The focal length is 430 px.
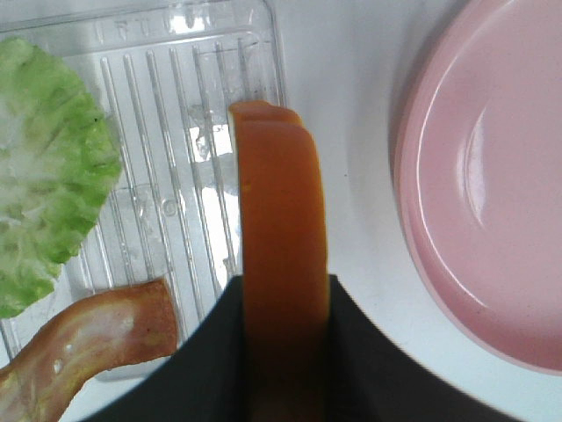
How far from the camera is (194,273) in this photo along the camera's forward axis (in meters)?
0.233

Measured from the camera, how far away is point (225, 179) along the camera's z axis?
22.3 cm

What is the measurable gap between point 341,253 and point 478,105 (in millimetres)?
101

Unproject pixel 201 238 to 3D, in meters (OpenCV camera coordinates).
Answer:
(-0.041, 0.025, 0.229)

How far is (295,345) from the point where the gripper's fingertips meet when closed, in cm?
3.2

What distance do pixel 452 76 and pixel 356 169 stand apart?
0.062 m

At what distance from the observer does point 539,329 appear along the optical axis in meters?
0.235

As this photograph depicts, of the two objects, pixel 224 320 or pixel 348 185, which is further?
pixel 348 185

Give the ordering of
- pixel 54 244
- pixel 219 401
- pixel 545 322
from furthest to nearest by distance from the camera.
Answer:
pixel 545 322
pixel 54 244
pixel 219 401

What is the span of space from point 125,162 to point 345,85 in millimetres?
117

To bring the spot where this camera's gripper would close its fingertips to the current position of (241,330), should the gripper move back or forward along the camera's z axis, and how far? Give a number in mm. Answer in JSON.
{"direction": "back", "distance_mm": 29}

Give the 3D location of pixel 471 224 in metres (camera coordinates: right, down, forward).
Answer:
(0.099, 0.017, 0.225)

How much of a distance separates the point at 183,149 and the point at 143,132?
0.021m

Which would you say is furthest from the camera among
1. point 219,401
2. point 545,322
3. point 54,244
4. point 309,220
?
point 545,322

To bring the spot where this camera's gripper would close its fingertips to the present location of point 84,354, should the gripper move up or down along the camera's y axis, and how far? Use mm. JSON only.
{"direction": "down", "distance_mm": 53}

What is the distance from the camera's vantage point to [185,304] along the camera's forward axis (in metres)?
0.236

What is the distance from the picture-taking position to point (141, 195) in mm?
224

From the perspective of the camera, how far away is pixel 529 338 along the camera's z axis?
23.2 centimetres

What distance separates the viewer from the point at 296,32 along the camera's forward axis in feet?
0.688

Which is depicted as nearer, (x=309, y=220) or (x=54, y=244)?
(x=309, y=220)

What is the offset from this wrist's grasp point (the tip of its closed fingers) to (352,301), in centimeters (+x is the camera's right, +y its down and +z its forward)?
(1.7, -0.6, -2.1)

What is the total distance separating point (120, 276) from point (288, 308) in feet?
0.553

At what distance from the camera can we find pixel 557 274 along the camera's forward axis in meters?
0.234

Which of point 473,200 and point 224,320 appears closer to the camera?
point 224,320

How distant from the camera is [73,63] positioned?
0.209 metres

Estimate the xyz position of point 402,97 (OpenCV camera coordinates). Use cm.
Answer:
(6.2, -4.8, 21.9)

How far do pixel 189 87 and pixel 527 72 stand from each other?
164 mm
